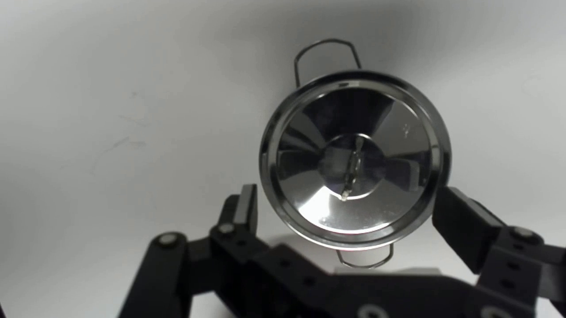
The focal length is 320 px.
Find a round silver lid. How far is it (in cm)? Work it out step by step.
Pixel: (354, 153)
Endpoints: (313, 241), (395, 77)
Size in pixels = √((395 − 313)² + (241 − 77)²) = 183 px
True size ≈ 10.0 cm
Depth = focal length × true size / size in pixels = 320 × 10.0 / 183 = 17.5 cm
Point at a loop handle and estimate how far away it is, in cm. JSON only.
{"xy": [338, 41], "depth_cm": 22.5}
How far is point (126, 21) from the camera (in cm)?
23.5
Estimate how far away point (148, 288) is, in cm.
8.6
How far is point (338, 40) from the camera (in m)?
0.23
